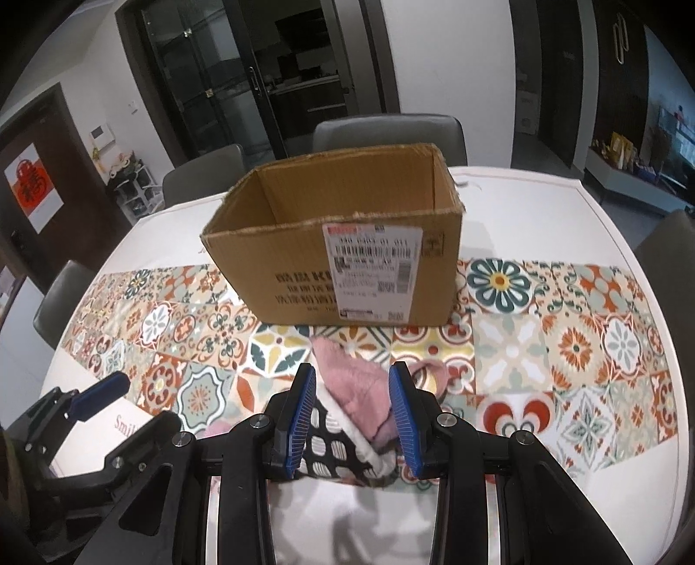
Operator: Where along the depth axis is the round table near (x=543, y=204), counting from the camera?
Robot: 0.387 m
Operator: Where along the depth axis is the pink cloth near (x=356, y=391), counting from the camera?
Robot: 0.206 m
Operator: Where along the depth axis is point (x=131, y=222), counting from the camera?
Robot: 1.539 m
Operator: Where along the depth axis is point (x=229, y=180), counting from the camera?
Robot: 0.661 m
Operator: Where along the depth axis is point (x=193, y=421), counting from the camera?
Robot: 0.263 m
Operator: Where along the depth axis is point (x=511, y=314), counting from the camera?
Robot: 0.275 m
